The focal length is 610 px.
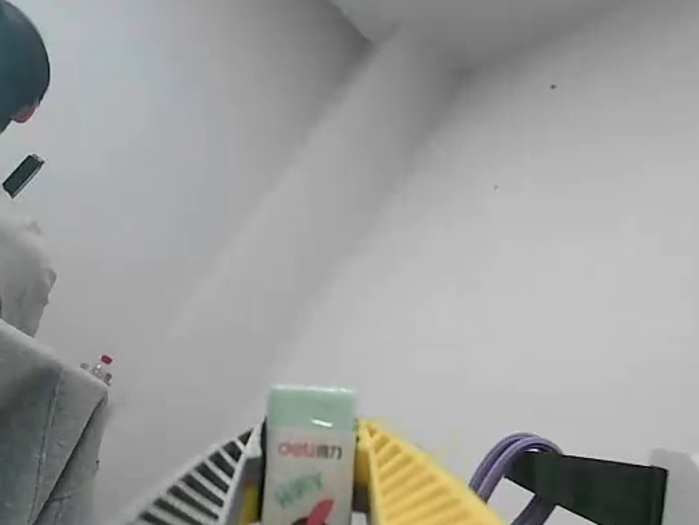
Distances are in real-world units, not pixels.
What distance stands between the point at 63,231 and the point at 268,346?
2.295 ft

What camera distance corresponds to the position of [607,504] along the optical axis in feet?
0.626

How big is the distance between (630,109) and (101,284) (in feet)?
4.869

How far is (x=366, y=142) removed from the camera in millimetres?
2007

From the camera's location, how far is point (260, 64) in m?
2.102

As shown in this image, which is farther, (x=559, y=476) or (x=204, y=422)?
(x=204, y=422)

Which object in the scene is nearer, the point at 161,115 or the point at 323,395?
the point at 323,395

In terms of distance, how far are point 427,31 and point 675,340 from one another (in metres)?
1.542

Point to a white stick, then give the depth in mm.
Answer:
(308, 472), 138 mm

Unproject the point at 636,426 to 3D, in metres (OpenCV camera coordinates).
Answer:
(0.391, 0.223, 0.856)

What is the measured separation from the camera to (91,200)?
1.822 metres

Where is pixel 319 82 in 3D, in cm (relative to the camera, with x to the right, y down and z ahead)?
(-10.9, -65.0, 217.8)

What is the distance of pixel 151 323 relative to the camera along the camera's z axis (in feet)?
6.053

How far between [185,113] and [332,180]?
0.537 m

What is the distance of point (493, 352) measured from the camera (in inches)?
44.39

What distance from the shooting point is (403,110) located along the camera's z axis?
2071mm

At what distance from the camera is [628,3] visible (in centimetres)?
165.7
